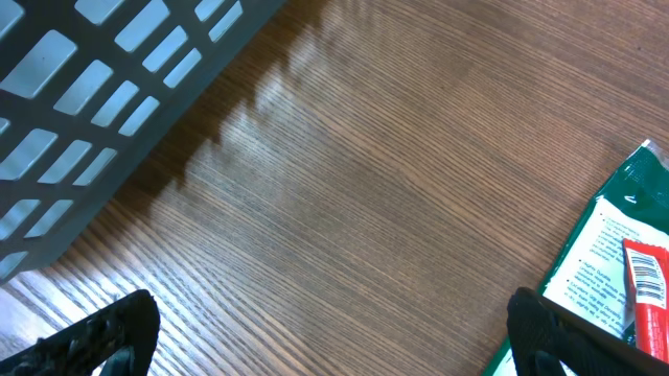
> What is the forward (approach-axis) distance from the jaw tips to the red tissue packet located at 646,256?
9.3 cm
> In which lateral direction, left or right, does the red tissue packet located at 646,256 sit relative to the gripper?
right
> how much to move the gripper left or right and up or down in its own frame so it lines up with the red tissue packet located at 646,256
18.7 cm right; 5.3 cm down
